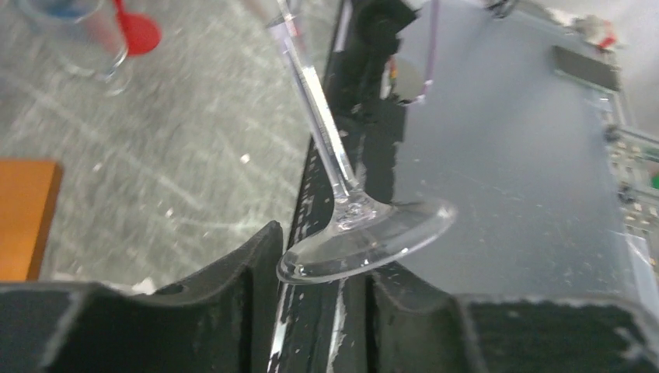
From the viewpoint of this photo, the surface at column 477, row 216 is 454 millimeters away.
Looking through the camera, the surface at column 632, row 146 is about 587 millimeters away.
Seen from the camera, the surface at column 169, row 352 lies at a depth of 52 millimeters.
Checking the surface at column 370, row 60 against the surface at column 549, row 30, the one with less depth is the surface at column 370, row 60.
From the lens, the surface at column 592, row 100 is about 621 millimeters away.
